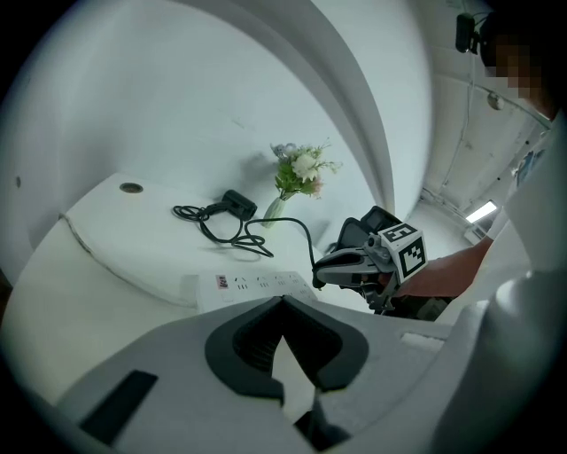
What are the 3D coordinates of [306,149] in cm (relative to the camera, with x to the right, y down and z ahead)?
(7.5, -24.9, 39.2)

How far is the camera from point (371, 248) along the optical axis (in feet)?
0.740

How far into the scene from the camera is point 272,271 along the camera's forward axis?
31.8cm

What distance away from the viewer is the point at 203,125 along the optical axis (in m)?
0.324

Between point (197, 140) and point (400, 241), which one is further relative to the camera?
point (197, 140)

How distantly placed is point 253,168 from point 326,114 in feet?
1.438

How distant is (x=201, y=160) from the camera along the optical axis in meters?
0.383

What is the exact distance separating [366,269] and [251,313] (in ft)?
0.637

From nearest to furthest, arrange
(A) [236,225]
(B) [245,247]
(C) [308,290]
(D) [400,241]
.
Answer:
1. (D) [400,241]
2. (C) [308,290]
3. (B) [245,247]
4. (A) [236,225]

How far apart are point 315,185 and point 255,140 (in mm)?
281

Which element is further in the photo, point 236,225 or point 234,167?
point 234,167

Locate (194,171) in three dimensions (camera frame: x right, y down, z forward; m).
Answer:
(-0.304, -0.188, 0.388)

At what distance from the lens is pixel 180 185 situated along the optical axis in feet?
1.261

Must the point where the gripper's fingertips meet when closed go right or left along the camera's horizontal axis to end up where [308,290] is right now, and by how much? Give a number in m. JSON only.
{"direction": "right", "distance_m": 0.047}

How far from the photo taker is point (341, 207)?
104.1cm

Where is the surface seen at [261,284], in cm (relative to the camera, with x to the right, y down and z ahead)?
(-3.8, 10.0, 22.0)

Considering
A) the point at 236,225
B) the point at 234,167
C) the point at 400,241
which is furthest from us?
the point at 234,167

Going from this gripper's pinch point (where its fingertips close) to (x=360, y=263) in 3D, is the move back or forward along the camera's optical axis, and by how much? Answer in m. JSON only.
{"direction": "forward", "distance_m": 0.100}

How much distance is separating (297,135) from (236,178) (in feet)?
1.053

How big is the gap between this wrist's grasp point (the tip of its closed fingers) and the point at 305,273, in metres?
0.304

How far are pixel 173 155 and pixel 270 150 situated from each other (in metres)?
0.353

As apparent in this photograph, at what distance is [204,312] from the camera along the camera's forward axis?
0.128m

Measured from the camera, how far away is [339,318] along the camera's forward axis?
0.208 ft

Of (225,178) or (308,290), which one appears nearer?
(308,290)

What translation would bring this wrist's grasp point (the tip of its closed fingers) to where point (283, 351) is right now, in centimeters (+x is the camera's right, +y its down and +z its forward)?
(-0.9, 13.4, 4.7)

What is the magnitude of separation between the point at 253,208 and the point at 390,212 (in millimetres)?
2195

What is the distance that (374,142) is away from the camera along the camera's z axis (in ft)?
2.277
